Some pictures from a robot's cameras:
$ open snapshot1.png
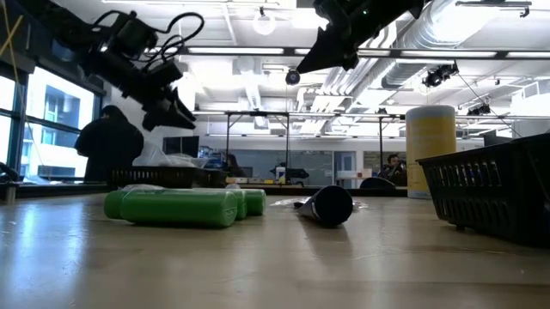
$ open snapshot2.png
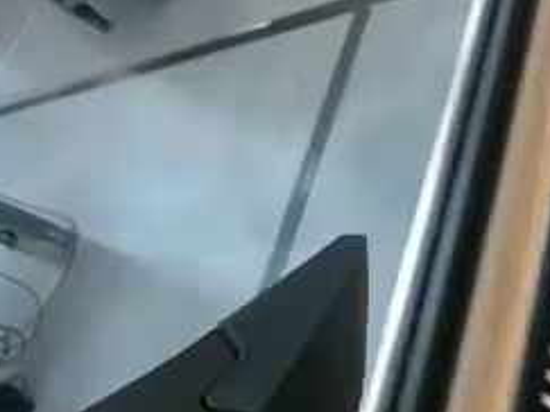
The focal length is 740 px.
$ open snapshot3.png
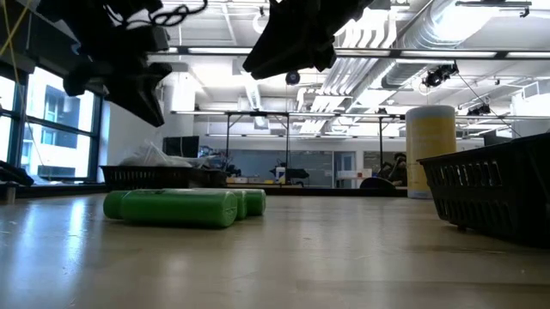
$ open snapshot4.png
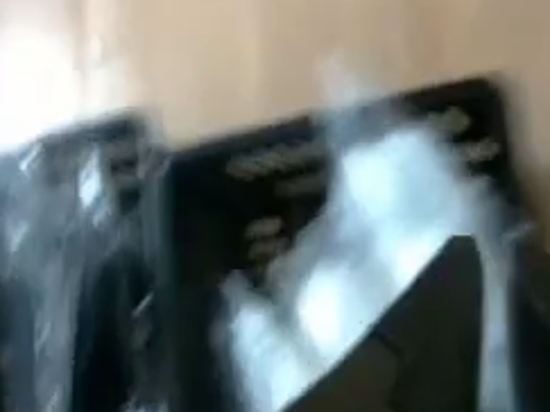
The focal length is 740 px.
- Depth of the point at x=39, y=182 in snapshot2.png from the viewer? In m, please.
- I'd estimate 3.65 meters.
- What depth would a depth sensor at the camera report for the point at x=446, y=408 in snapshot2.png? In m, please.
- Roughly 0.29 meters from the viewpoint.
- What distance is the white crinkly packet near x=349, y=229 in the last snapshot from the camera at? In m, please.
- Estimated at 0.18 meters.
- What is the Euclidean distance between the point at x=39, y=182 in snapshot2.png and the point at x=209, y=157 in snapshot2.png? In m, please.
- About 1.42 meters apart.
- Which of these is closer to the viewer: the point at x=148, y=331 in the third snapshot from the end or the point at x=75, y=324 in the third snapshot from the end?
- That's the point at x=148, y=331 in the third snapshot from the end.
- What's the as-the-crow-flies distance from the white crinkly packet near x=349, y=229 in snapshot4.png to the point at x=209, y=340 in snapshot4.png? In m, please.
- Straight line: 0.06 meters.
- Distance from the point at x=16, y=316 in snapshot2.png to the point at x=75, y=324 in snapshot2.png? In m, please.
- About 0.35 meters.
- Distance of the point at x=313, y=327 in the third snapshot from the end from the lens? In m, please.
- Depth: 0.08 meters.
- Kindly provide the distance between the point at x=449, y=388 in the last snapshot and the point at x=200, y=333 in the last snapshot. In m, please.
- Estimated: 0.16 meters.
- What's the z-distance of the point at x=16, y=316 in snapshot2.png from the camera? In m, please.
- Roughly 2.93 meters from the viewpoint.
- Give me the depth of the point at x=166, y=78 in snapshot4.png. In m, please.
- Roughly 0.30 meters.
